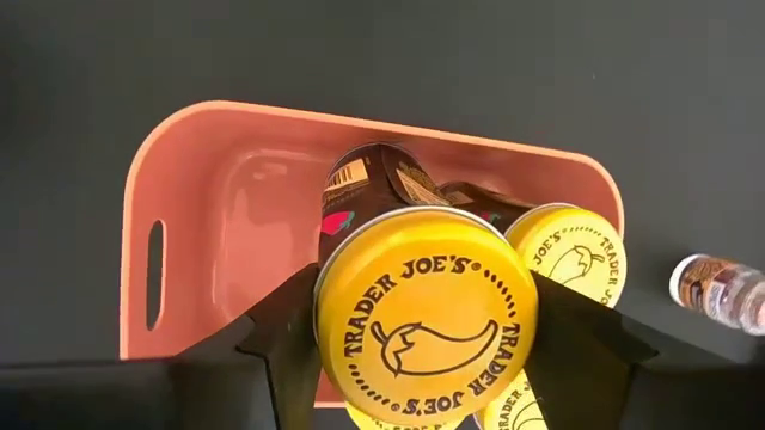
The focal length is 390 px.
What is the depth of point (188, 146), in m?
0.158
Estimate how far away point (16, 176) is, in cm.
19.5
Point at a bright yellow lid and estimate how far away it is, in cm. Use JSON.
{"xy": [426, 305], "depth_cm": 7.8}
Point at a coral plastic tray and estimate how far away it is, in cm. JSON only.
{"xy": [234, 159], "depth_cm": 20.8}
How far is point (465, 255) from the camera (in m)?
0.076
